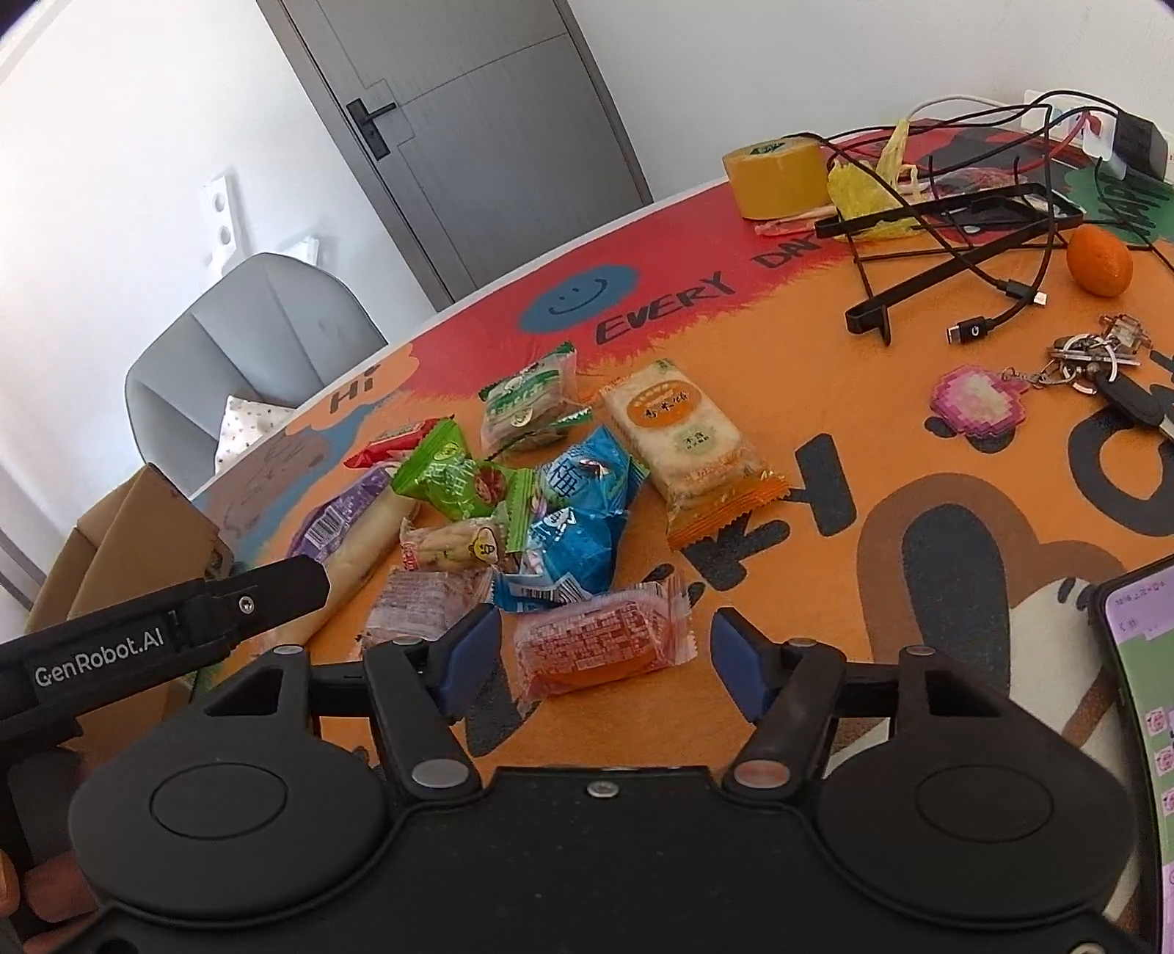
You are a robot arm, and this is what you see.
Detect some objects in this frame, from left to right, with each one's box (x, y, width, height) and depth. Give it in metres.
gray chair: [125, 253, 261, 242]; 0.786 m
purple snack packet: [286, 466, 104, 97]; 0.241 m
pink wrapped snack: [359, 567, 131, 83]; 0.191 m
green snack packet: [391, 418, 145, 135]; 0.232 m
green snack packet: [480, 342, 111, 117]; 0.253 m
blue snack packet: [493, 427, 154, 186]; 0.203 m
pink wrapped snack: [514, 574, 183, 136]; 0.159 m
rice cracker packet: [600, 359, 187, 191]; 0.182 m
yellow tape roll: [723, 137, 107, 83]; 0.328 m

